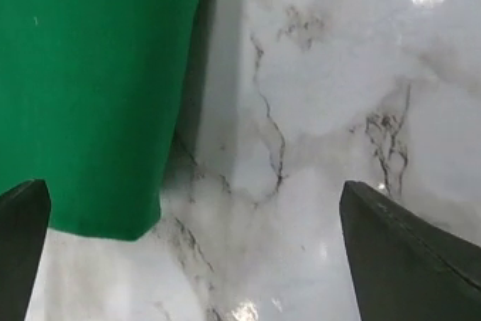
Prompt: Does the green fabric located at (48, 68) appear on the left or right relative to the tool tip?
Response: I'm going with left.

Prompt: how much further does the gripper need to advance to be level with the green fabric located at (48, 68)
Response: About 37 mm along the axis.

